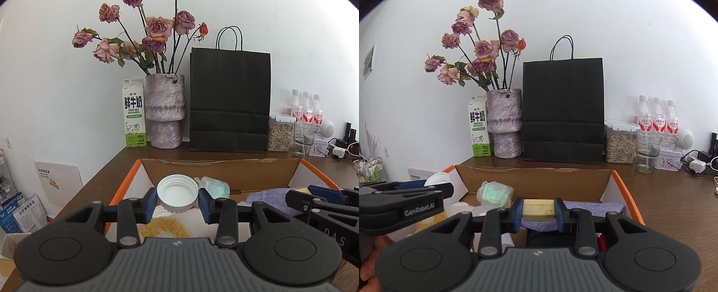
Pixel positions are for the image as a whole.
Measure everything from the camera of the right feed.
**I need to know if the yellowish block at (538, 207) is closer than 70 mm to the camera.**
No

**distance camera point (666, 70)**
About 428 mm

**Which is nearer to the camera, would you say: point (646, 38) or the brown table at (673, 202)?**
The brown table at (673, 202)

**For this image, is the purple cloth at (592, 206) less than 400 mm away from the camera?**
Yes

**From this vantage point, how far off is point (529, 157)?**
About 569 mm

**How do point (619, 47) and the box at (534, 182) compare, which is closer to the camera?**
The box at (534, 182)

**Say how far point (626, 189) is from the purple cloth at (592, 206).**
About 60 mm

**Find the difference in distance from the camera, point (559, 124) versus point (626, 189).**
About 296 mm

